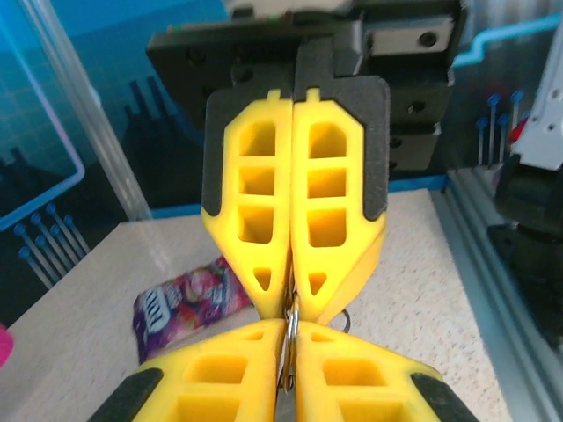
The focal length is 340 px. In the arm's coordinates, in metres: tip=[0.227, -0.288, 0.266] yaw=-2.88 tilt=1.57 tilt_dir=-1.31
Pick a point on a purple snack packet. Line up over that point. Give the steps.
Purple snack packet: pixel (188, 303)
Where the gripper would land: (286, 336)
Error right in the picture ≈ -0.190 m
Error up in the picture ≈ 0.288 m
Picture right, in the arm's axes = (cos(yaw), sin(yaw)) = (cos(-2.88), sin(-2.88)) = (-0.966, -0.259)
Picture up, in the arm's axes = (-sin(yaw), cos(yaw)) = (0.259, -0.966)
Move = error right * picture right + error up * picture up = -0.190 * (-0.966, -0.259) + 0.288 * (0.259, -0.966) = (0.258, -0.229) m
Target = tip + move = (0.227, -0.288) + (0.258, -0.229) = (0.485, -0.517) m
Distance to move = sqrt(0.258^2 + (-0.229)^2) = 0.345 m
Lined up already (within 0.02 m)? 0.345 >= 0.02, so no
